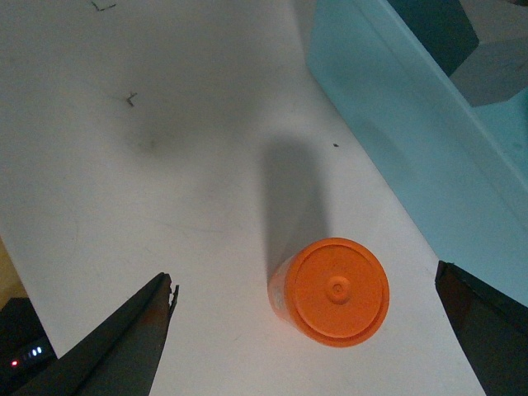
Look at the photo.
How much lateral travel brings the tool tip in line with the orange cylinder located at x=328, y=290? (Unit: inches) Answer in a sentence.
The TCP must translate sideways to align with the orange cylinder located at x=328, y=290, by 0.7 inches to the right.

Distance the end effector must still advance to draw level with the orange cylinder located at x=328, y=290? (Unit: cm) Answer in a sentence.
The fingertips would draw level with the orange cylinder located at x=328, y=290 after a forward move of 2.5 centimetres.

